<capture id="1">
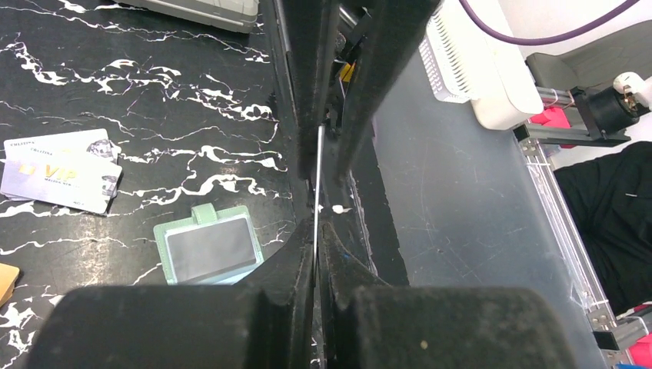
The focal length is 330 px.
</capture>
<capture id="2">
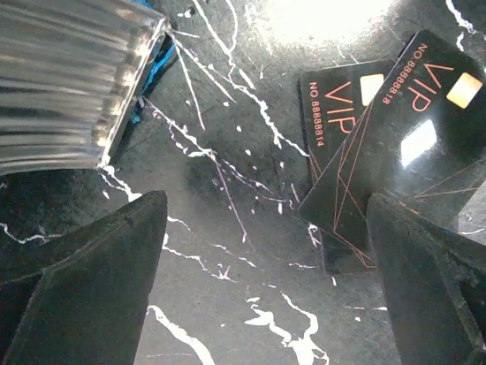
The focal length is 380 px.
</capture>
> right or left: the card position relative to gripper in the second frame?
Right
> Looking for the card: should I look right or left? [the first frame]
Left
